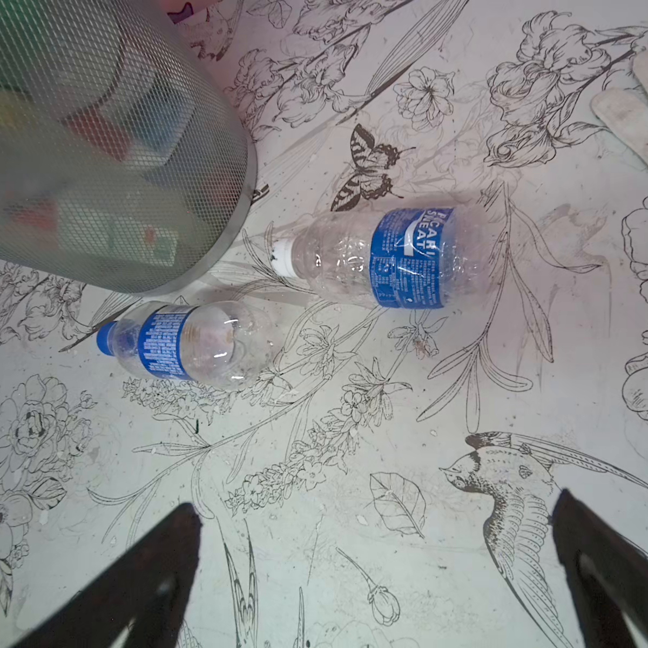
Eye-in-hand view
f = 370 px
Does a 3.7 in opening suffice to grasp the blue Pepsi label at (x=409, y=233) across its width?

yes

